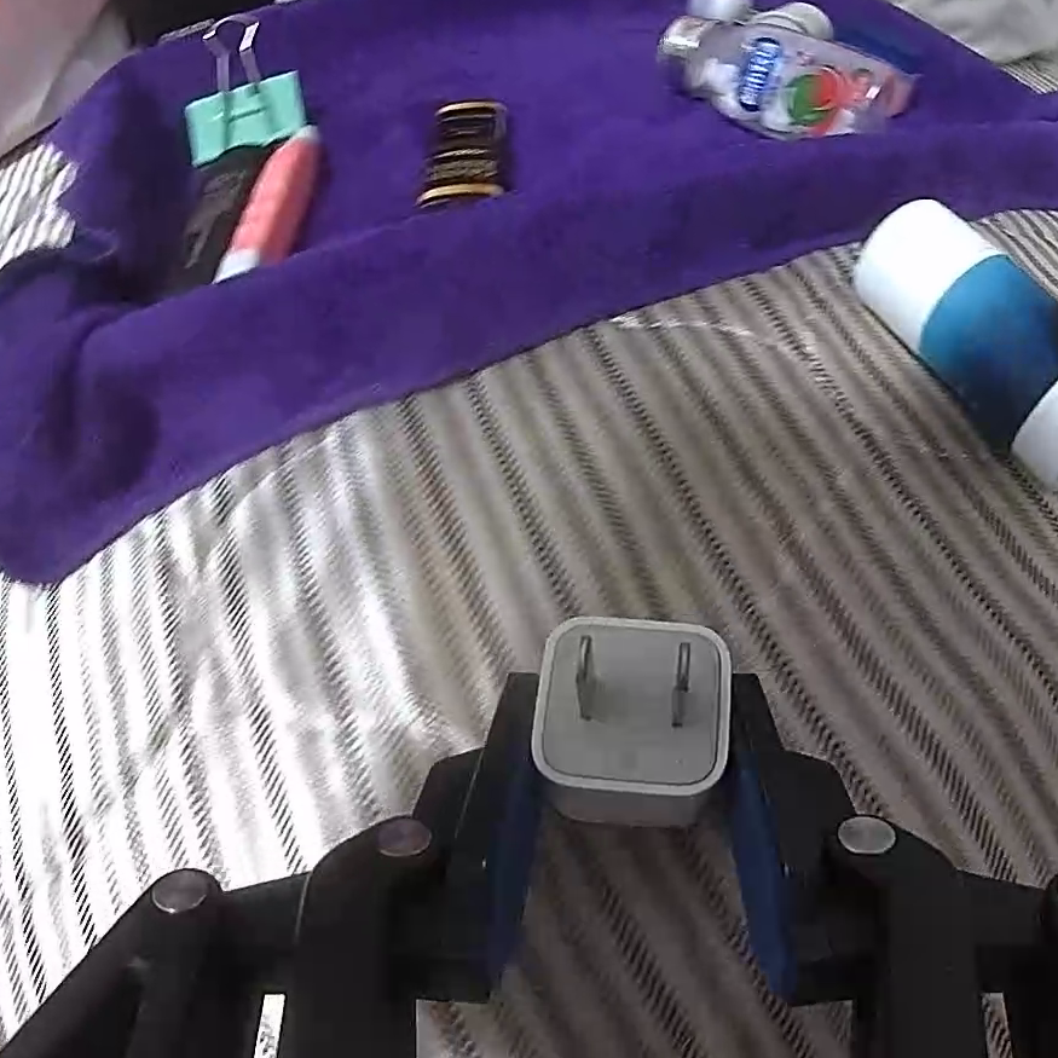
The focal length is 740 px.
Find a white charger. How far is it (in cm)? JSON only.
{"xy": [631, 706], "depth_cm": 10.1}
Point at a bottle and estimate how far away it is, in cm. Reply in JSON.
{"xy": [779, 79], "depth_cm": 21.4}
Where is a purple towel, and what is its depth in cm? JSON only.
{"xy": [87, 402], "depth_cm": 12.1}
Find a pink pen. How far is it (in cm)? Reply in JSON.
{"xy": [282, 194], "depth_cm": 18.0}
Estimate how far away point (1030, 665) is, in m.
0.134
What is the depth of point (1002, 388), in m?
0.151
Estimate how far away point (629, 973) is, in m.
0.101
